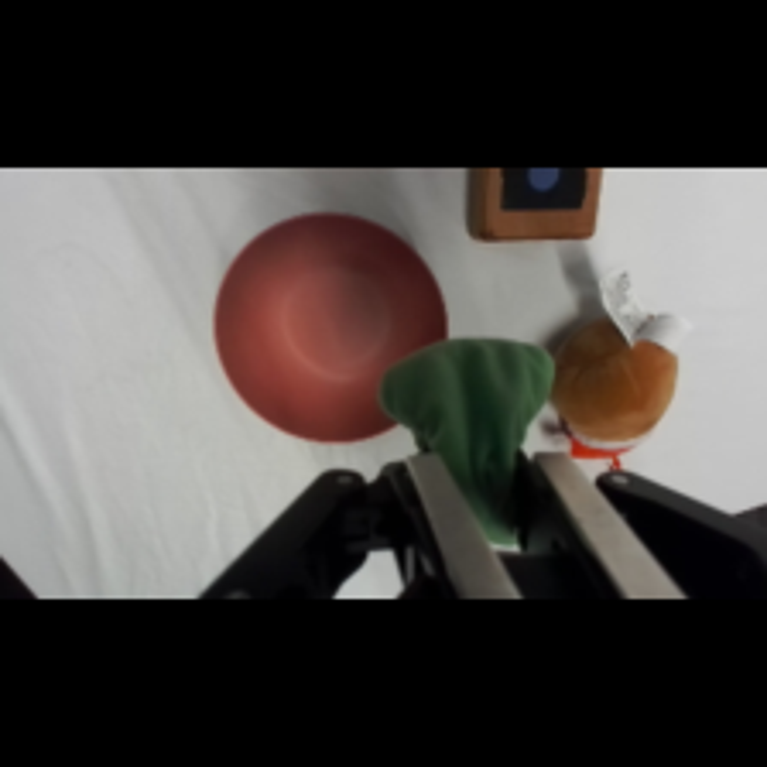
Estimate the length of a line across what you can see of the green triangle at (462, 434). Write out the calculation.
True span ≈ 4.2 cm
Edges: (395, 420), (522, 447)
Span in the image = √((522 - 395)² + (447 - 420)²) = 130 px
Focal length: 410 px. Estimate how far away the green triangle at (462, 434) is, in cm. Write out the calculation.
Depth = focal length · true span / span in the image = 410 · 4.2 / 130 = 13.2 cm
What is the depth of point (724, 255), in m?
0.35
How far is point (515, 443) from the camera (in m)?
0.13
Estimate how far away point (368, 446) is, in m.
0.40
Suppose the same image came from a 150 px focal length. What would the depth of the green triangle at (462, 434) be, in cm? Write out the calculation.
Depth = focal length · true span / span in the image = 150 · 4.2 / 130 = 4.8 cm
